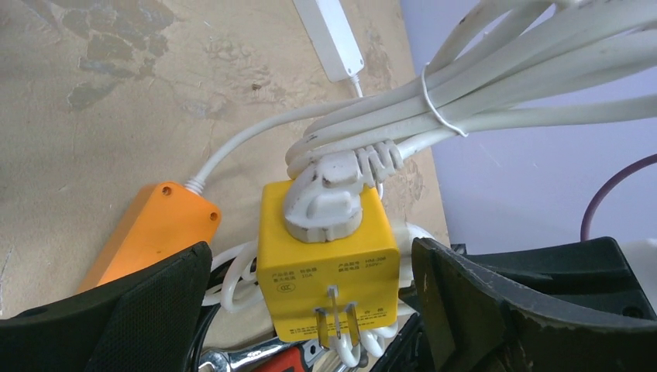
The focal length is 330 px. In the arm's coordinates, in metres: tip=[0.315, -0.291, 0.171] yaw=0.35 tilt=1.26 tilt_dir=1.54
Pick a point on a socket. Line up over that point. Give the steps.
Socket: at (329, 263)
Where the gripper would land: (315, 243)
Offset right in the picture ~ -0.006 m, after correcting for the viewing angle (in raw pixels, the point is right of the landing spot)
Offset up in the picture ~ -0.008 m
Picture right, in the arm's axes = (cos(yaw), sin(yaw)) = (cos(0.35), sin(0.35)) = (0.939, 0.343)
Picture up, in the arm's axes = (-sin(yaw), cos(yaw)) = (-0.343, 0.939)
Move = offset right * picture right + offset up * picture up = -0.006 * (0.939, 0.343) + (-0.008) * (-0.343, 0.939) = (-0.003, -0.010) m
Target = tip + move = (0.315, -0.291) + (-0.003, -0.010) = (0.312, -0.301) m
Distance to move = sqrt((-0.003)**2 + (-0.010)**2) = 0.010 m
Lined up to begin with (within 0.02 m)? 0.010 < 0.02, so yes
